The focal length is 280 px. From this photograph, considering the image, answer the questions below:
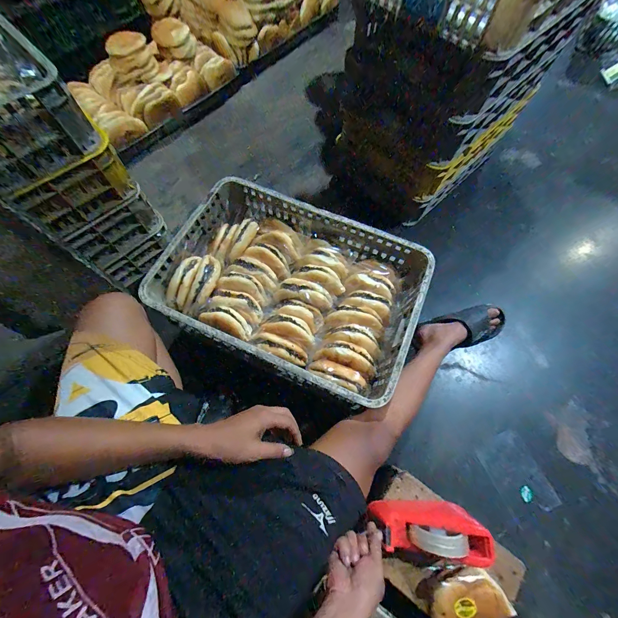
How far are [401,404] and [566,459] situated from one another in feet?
1.878

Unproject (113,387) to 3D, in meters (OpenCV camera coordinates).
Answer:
(-0.318, 0.128, 0.461)

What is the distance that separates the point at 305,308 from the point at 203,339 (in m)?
0.277

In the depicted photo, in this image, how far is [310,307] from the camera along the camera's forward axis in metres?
0.729

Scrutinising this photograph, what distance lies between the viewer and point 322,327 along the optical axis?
2.385ft

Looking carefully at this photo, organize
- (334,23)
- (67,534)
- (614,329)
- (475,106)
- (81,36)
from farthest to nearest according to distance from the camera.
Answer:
1. (334,23)
2. (81,36)
3. (614,329)
4. (475,106)
5. (67,534)

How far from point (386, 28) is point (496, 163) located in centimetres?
79.1

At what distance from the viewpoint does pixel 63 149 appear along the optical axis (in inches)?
21.99

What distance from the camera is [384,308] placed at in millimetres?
709

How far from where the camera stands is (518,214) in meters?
1.214

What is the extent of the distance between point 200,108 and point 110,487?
1.371m

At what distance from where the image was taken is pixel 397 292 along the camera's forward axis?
75.6 cm

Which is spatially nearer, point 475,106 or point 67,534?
point 67,534

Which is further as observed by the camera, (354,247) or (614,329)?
(614,329)

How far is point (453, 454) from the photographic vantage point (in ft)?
2.576

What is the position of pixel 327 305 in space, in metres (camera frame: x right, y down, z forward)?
(0.048, -0.008, 0.742)

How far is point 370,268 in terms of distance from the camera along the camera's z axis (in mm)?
761

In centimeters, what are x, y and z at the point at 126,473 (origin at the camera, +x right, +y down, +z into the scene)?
(-26.6, 24.1, 41.3)

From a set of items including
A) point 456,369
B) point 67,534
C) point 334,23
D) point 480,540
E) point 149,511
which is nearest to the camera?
point 67,534

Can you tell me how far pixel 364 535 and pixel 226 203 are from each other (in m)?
0.837

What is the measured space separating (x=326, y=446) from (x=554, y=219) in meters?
1.381

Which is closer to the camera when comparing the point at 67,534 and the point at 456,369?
the point at 67,534

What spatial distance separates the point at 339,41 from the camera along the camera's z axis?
1739 millimetres
